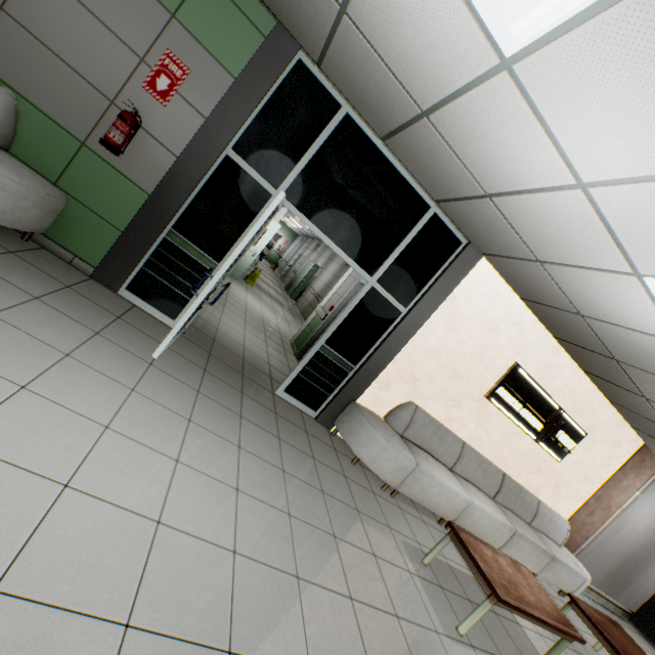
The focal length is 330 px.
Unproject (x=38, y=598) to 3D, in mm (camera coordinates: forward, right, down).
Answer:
(1231, -1087, 1018)

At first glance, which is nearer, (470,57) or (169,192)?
(470,57)

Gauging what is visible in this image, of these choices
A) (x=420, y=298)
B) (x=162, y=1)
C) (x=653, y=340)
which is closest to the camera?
(x=162, y=1)

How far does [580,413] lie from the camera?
597 cm

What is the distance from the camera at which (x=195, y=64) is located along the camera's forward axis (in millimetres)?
3268

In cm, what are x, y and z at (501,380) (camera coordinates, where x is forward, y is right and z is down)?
(525, 280, 84)

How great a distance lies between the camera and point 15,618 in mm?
1149

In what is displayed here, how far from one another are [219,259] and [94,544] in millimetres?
3005

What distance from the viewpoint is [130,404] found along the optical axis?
2.41 metres

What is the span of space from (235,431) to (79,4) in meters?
4.13

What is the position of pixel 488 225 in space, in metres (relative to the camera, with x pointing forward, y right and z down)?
(3.72, 1.83, -1.16)

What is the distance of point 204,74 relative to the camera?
10.8ft

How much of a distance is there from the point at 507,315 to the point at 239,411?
4083mm

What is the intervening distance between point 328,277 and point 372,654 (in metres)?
11.7

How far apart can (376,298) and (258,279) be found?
378 inches

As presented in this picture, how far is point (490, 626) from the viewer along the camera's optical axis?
3.38 meters

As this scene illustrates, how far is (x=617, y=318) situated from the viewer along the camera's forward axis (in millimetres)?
3443

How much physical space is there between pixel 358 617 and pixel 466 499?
3.01 metres

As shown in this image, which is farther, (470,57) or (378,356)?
(378,356)

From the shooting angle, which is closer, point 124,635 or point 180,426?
point 124,635

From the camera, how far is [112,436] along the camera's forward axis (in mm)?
2062

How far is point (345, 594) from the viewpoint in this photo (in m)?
2.34

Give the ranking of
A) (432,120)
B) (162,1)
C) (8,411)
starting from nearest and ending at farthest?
(8,411), (432,120), (162,1)
